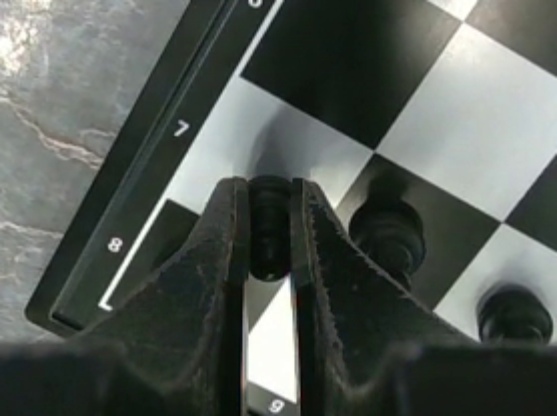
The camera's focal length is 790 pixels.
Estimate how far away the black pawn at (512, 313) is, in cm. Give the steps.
Physical span ≈ 1.5 cm
Edges: (477, 313), (549, 315)
Span in pixels = sqrt((549 - 477)^2 + (315 - 313)^2) = 72 px
Distance from the camera = focal length * physical span / span in pixels = 790 * 1.5 / 72 = 16.5 cm
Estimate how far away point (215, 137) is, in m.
0.159
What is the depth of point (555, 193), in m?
0.160
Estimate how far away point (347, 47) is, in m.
0.151
